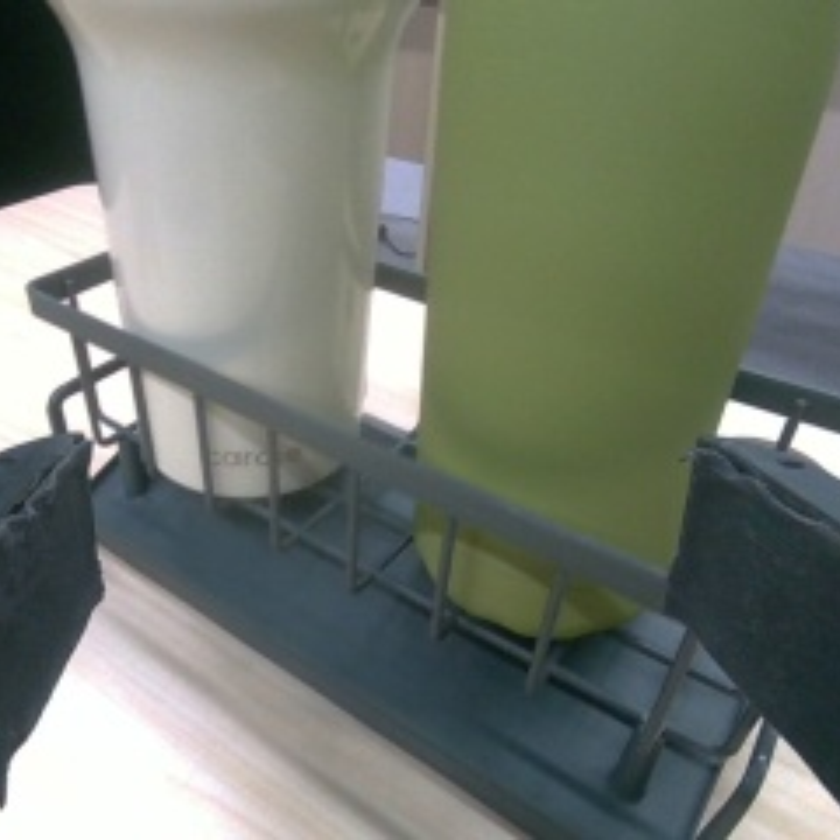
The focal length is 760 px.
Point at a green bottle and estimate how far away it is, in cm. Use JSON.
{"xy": [631, 110], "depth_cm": 12.2}
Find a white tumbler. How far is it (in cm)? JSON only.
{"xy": [236, 85], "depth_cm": 17.4}
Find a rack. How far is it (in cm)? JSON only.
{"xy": [586, 729], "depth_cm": 20.6}
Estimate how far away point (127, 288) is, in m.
0.216
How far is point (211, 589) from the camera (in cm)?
25.6
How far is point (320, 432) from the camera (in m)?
0.183
